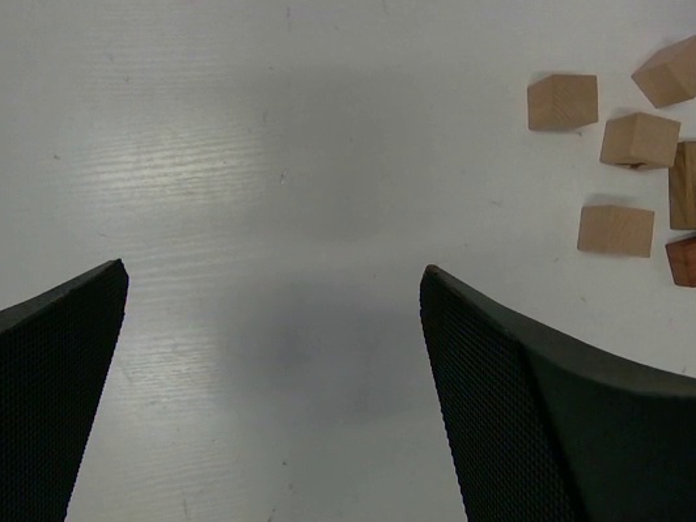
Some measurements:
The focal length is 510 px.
- Putting the block at (674, 76) and the small cube at (560, 100) in a lunchbox without changing their sideways order in the image, on which side does the block at (674, 76) end up: right or left?
= right
- The arm must reach the block at (674, 76), starting from the small cube at (560, 100); which direction across the image is that, left or right?
= right
